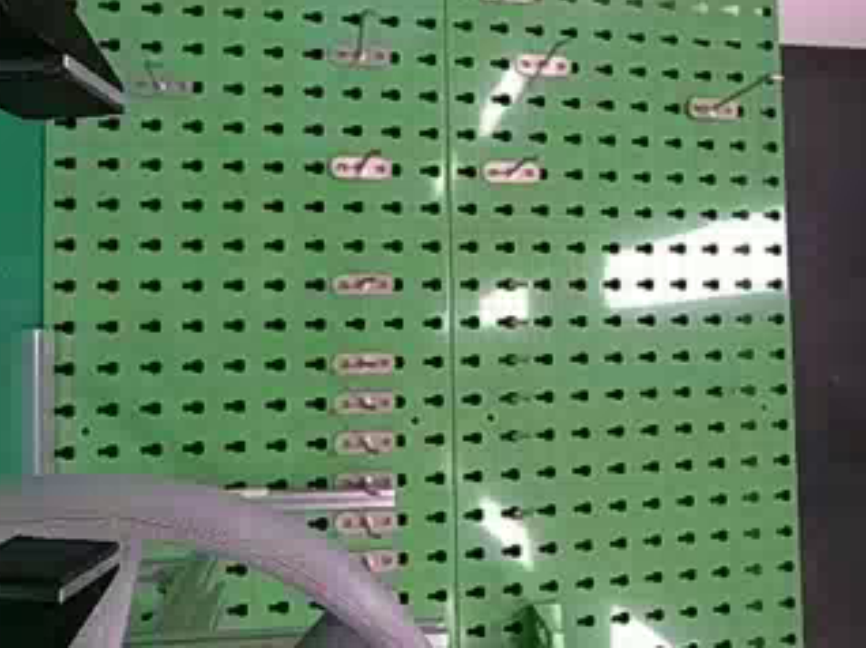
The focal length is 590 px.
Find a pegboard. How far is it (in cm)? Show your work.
Position in the image: (578, 317)
Edge pixels: (47, 321), (788, 321)
Size in the image = 788 - 47 = 741 px
True size ≈ 99.3 cm
Depth = focal length * true size / size in the image = 590 * 99.3 / 741 = 79.1 cm
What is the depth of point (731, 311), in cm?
83.0
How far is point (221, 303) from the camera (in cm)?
72.9
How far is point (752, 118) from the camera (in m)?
0.847
